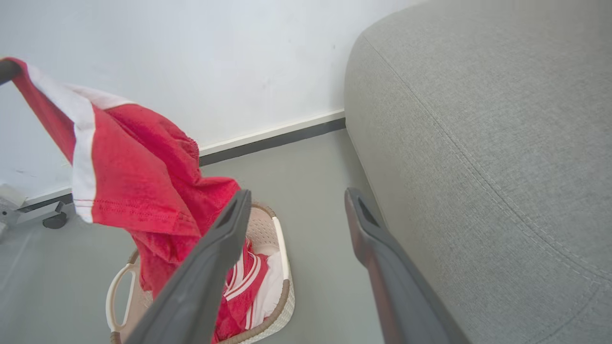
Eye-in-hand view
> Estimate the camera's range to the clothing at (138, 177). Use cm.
Roughly 19.2 centimeters.
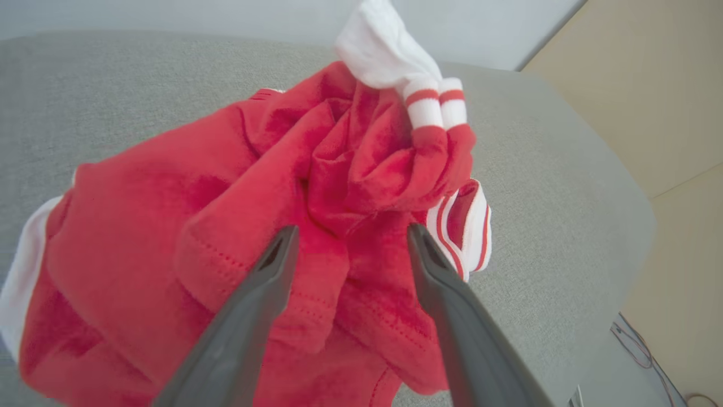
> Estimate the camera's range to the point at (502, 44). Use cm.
Roughly 64.3 centimeters.
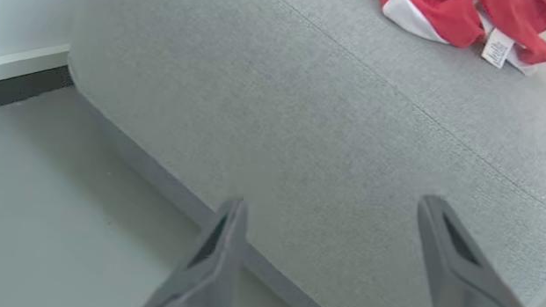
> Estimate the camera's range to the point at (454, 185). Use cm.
Roughly 33.3 centimeters.
